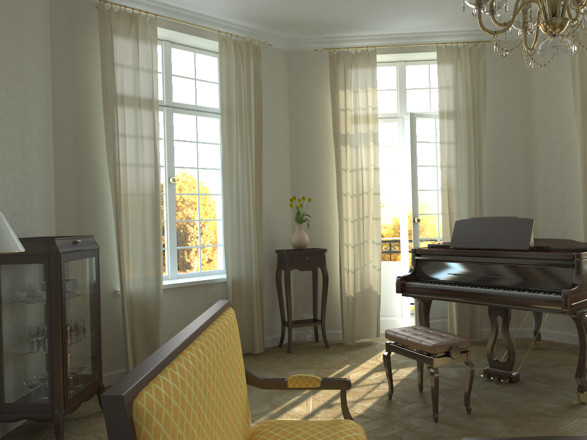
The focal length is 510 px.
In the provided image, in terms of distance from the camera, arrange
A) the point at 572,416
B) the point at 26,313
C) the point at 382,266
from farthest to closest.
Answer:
the point at 382,266 → the point at 572,416 → the point at 26,313

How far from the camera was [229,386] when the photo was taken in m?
1.95

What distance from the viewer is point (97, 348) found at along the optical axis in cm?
389

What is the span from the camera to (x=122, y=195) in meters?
4.60

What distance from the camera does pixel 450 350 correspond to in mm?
3605

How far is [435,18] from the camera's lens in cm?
552

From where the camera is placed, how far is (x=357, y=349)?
5.63m

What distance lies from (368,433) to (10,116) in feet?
11.3

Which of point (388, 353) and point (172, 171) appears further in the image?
point (172, 171)

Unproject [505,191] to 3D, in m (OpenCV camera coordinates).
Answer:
(2.49, -0.33, 5.97)

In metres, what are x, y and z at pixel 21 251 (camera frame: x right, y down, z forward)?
(-1.51, 0.17, 2.81)

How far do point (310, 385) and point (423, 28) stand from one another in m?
4.72

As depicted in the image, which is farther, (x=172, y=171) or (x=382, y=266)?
(x=382, y=266)

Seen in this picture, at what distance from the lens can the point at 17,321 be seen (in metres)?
3.36

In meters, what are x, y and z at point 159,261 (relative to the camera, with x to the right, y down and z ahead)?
(-1.23, 0.38, 4.68)

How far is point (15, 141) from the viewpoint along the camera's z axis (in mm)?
3823

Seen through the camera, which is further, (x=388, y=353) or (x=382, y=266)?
(x=382, y=266)

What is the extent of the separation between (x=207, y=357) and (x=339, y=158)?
449 cm

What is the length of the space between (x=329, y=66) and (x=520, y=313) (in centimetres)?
365

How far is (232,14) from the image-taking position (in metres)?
5.25

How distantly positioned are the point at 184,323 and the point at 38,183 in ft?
6.41

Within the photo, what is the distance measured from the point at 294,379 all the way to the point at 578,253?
2.55 metres

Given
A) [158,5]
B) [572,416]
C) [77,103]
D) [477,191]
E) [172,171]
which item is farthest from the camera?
[477,191]
